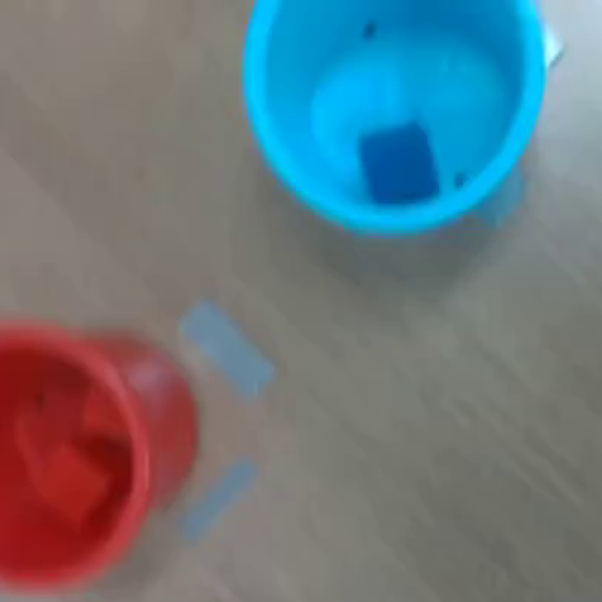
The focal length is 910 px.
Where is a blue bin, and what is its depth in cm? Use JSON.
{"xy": [395, 108], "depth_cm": 36.8}
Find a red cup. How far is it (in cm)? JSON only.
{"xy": [78, 421], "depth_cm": 39.9}
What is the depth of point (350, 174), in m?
0.370
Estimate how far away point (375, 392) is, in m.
0.389
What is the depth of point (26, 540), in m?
0.365
